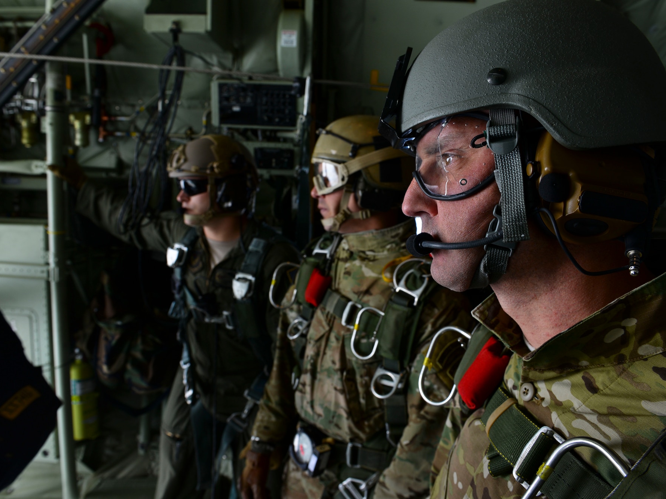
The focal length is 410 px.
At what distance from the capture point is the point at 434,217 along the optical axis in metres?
0.95

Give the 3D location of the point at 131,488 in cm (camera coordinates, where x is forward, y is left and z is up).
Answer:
(317, 153, -181)

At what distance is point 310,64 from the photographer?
2.95 meters

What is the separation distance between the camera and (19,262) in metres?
2.86

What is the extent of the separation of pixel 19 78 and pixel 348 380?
249 cm

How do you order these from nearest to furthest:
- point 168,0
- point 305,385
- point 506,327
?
point 506,327, point 305,385, point 168,0

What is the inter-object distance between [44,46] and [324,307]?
7.08 ft

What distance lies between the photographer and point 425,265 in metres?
1.59

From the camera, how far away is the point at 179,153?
2.72 m

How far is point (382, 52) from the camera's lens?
9.47ft

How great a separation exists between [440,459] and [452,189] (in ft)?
2.65

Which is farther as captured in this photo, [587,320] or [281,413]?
[281,413]

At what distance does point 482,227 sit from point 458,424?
604 millimetres

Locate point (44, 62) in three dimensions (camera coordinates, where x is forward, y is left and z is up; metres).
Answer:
(2.44, 1.67, 1.09)

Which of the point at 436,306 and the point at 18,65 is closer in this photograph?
the point at 436,306

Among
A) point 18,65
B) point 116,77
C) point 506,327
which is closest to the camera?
point 506,327

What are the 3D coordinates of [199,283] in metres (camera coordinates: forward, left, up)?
(2.71, 0.86, -0.22)

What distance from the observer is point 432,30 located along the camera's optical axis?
2714 millimetres

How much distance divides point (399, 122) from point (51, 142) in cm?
246

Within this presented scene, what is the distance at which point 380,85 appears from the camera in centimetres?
191

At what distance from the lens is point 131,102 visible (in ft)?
12.0

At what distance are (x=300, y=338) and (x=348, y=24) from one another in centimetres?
233

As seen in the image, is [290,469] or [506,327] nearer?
[506,327]
